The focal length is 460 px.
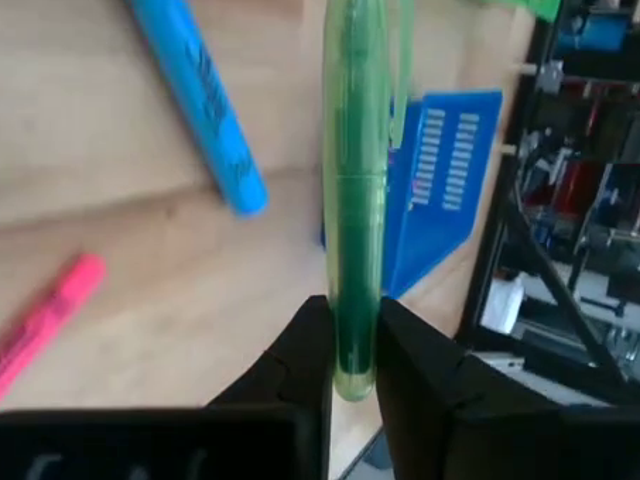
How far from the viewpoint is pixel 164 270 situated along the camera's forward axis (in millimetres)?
187

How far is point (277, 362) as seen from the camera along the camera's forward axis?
0.072m

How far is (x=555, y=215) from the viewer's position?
12.849 feet

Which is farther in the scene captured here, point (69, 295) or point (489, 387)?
point (69, 295)

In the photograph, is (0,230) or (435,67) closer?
(0,230)

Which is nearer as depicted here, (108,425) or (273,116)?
(108,425)

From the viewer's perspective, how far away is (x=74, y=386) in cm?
16.7

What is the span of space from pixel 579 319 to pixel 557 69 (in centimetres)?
35.9

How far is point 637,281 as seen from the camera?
150.22 inches

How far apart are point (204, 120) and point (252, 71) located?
0.044 meters

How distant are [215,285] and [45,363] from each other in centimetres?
7.9

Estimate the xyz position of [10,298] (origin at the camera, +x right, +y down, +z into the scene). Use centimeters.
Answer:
(-9.6, 1.8, 13.8)

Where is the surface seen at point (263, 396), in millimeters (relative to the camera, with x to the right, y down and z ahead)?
(-8, 21, 61)

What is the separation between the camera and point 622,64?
3089mm

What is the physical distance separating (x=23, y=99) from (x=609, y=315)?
15.535 ft

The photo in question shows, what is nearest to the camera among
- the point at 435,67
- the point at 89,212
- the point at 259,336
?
the point at 89,212

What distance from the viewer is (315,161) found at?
0.258m

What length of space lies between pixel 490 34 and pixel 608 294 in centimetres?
420.1

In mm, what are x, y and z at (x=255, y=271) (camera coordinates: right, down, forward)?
(-34, 17, 240)

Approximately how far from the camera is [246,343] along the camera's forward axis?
0.832 ft

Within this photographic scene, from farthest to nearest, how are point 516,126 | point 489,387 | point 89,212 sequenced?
point 516,126, point 89,212, point 489,387

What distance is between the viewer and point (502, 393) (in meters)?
0.062

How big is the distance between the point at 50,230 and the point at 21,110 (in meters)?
0.037
